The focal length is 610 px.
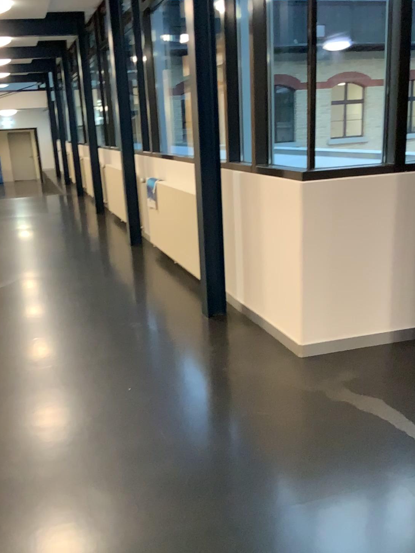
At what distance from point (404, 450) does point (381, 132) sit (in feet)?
6.32

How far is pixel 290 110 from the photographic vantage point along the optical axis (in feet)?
15.0

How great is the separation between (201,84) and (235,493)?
9.45 feet

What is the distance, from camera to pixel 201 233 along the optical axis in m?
4.49

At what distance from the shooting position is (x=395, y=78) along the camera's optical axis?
3.50 m

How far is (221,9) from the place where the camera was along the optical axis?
13.2 ft

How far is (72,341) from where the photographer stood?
4.15 metres

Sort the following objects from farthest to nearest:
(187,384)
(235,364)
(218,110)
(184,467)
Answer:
1. (218,110)
2. (235,364)
3. (187,384)
4. (184,467)

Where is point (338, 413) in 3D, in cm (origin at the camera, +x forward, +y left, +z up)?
(298, -65, -68)

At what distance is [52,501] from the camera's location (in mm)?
2353

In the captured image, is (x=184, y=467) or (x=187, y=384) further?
(x=187, y=384)

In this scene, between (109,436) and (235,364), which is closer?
(109,436)

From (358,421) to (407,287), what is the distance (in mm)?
1260

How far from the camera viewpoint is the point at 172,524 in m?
2.18

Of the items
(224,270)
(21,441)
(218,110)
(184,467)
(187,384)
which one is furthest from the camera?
(224,270)

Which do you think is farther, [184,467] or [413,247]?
[413,247]

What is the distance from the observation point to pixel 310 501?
2.28 m

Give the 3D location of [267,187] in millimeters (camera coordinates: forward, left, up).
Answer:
(3827, -374, 558)

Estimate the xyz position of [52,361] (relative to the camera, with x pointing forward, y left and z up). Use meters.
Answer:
(3.82, 0.98, -0.54)

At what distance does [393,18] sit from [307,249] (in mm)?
1362

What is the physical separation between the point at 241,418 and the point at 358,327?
121 centimetres

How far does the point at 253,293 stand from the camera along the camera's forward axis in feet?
14.2

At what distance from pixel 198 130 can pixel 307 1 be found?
1.22 meters
